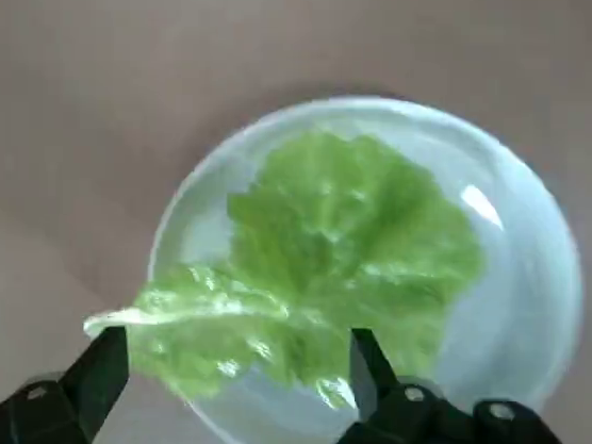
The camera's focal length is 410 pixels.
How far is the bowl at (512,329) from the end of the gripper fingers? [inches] Approx. 4.9 in
